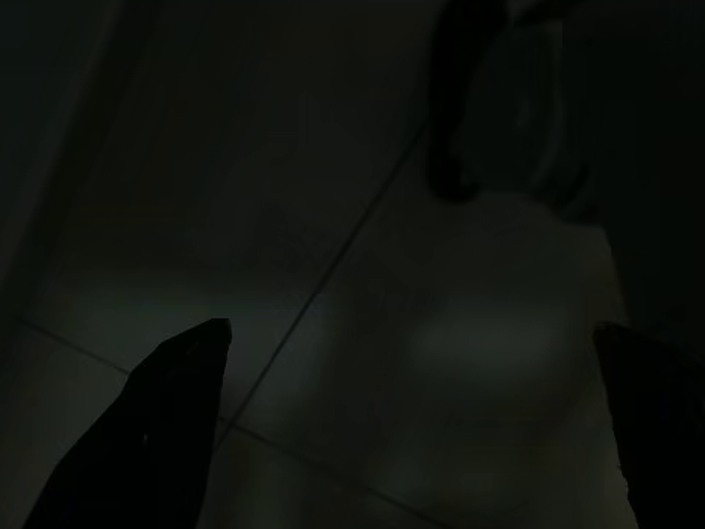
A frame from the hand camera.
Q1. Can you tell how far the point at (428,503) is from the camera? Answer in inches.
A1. ~28 in.

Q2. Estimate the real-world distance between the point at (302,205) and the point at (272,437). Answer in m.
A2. ~0.27 m.

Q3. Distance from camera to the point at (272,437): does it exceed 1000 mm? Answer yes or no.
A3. No.

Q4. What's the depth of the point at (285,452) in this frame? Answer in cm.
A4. ~67 cm.

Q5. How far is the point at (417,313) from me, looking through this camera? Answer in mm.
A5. ~615 mm.

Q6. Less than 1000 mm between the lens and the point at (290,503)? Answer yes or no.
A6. Yes.

